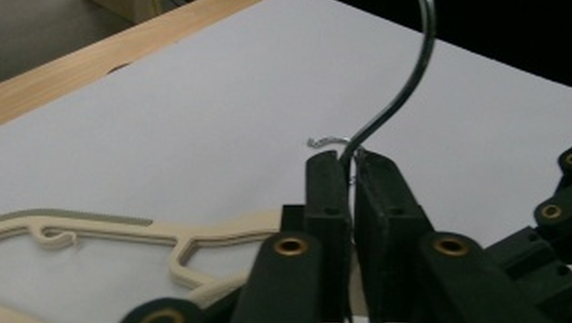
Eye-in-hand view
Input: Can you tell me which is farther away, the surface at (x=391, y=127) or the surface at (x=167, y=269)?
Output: The surface at (x=391, y=127)
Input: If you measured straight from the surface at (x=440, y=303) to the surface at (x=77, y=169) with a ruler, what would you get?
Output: 292 mm
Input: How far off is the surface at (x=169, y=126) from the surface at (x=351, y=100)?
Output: 158 mm
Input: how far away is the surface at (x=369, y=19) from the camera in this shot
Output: 462 mm
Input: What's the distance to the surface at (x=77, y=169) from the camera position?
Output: 294 mm
